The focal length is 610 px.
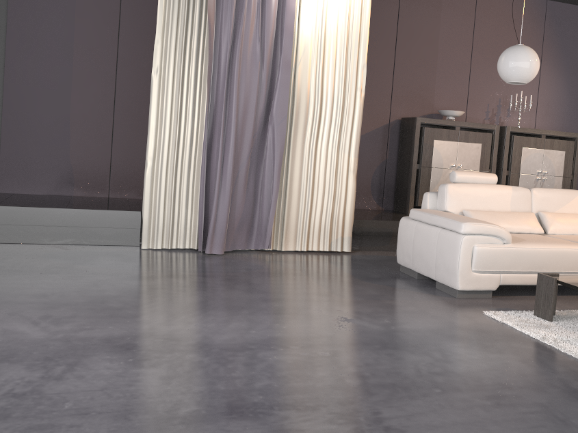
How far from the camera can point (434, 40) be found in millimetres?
6871

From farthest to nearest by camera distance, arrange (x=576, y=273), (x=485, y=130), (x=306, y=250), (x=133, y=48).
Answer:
(x=485, y=130)
(x=133, y=48)
(x=306, y=250)
(x=576, y=273)

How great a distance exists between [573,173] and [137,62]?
17.0 ft

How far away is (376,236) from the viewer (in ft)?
19.3

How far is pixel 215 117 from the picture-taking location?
502 centimetres

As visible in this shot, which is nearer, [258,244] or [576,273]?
[576,273]

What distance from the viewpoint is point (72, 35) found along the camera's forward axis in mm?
5790

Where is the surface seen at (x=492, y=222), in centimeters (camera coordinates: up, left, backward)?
(-5, -158, -469)

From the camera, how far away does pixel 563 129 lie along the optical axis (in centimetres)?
754

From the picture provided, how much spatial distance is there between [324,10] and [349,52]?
437 mm

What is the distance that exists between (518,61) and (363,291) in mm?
2040

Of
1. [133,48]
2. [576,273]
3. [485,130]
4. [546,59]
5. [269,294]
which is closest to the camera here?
[269,294]

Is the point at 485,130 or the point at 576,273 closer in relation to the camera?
the point at 576,273

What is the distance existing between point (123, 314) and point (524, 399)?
2.00 metres

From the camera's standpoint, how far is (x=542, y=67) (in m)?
7.33

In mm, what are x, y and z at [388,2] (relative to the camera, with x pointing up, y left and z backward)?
(2411, -1115, -6649)

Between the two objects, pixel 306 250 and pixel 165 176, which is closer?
pixel 165 176

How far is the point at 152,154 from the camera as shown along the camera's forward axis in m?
5.02

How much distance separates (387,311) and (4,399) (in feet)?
7.16

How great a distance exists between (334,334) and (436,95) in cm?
456

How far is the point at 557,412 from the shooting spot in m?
2.38

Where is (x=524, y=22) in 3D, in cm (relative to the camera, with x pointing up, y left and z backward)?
(237, -288, -718)

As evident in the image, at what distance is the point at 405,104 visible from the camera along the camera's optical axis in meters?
6.88
